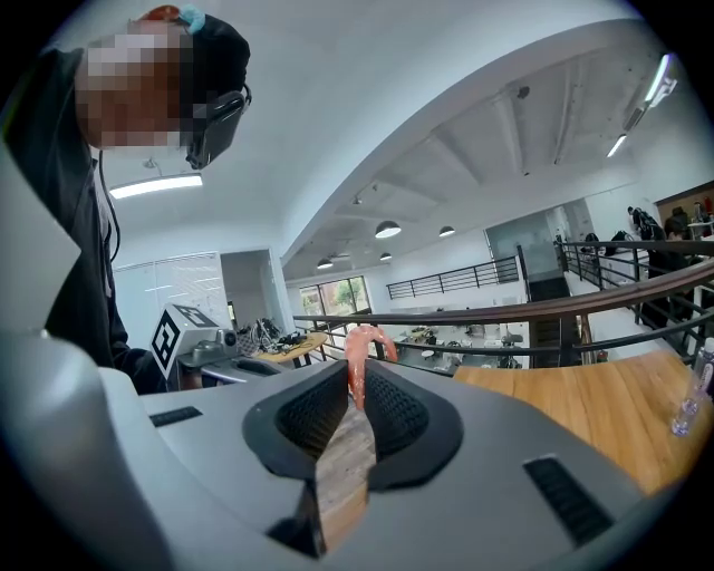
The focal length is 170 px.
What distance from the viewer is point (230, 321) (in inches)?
79.98

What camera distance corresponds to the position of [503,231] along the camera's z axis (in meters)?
3.834

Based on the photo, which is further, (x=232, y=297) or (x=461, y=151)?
(x=232, y=297)

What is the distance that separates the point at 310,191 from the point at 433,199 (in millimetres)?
4115

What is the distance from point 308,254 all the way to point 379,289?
11.794 feet

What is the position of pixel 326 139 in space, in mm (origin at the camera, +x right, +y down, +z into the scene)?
(-263, -1295, 1231)

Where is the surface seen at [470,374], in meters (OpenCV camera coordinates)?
(0.484, 0.381, 0.582)

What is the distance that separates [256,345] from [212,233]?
182.5 centimetres

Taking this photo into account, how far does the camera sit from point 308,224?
168.8 cm

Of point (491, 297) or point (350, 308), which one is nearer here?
point (491, 297)

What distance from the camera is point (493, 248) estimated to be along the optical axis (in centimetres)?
416.3

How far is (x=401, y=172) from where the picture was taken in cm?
314.6

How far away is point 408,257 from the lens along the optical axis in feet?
20.599

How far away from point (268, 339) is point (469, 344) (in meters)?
6.079

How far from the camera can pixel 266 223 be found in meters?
2.507

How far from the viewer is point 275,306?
9.079ft

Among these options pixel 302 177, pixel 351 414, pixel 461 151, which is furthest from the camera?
pixel 461 151
